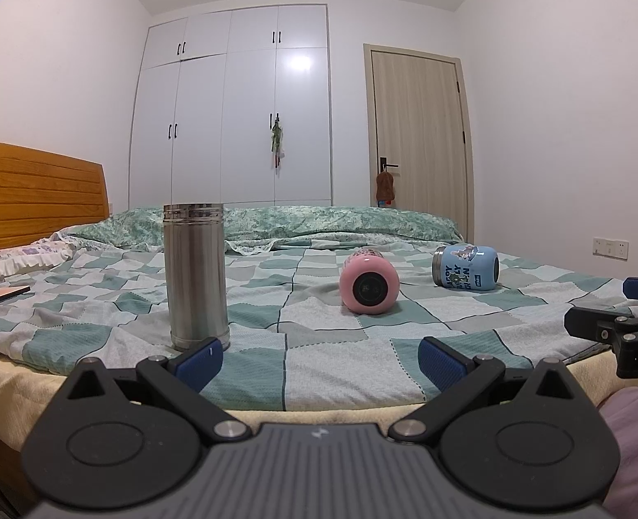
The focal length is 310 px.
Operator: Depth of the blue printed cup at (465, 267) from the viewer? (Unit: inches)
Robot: around 19.4 inches
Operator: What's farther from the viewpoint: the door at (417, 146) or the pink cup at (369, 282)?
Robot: the door
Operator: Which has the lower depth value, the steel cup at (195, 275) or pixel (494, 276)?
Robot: the steel cup at (195, 275)
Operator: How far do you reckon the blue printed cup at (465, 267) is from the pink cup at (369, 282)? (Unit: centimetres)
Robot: around 21.7 centimetres
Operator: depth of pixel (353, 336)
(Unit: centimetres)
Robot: around 32.0 centimetres
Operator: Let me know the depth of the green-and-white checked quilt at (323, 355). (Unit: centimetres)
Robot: around 26.8 centimetres
